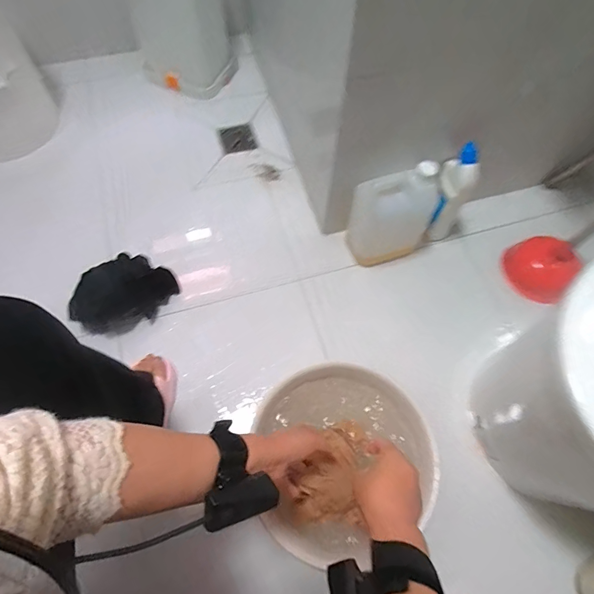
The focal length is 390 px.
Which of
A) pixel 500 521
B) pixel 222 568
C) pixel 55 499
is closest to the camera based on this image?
pixel 55 499

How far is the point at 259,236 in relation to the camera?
91.3 centimetres

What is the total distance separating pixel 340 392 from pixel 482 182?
587mm

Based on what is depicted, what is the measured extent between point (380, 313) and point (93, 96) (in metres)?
0.993

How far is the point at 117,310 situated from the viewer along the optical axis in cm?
78.1

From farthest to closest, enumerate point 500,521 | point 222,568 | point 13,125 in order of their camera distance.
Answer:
point 13,125 → point 500,521 → point 222,568

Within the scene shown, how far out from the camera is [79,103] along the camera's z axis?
1.093 metres

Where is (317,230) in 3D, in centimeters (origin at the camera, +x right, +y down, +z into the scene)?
(4.9, -16.0, 94.2)

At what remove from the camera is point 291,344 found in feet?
2.741

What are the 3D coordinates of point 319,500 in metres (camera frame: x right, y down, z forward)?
(0.034, 0.306, 0.586)

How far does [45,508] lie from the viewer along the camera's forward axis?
10.18 inches

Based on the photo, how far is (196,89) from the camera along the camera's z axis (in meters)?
1.133

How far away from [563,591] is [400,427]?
0.377 metres

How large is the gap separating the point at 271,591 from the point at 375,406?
365 millimetres

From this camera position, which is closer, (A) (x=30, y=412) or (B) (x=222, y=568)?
(A) (x=30, y=412)

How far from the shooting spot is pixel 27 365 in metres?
0.445

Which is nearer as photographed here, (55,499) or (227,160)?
(55,499)

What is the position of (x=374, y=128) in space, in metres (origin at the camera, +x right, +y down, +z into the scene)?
(0.139, -0.303, 0.701)

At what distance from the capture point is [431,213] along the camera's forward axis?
30.89 inches

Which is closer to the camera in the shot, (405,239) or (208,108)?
(405,239)

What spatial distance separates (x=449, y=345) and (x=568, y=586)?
0.444 meters

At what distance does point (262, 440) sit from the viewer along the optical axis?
44.0 centimetres
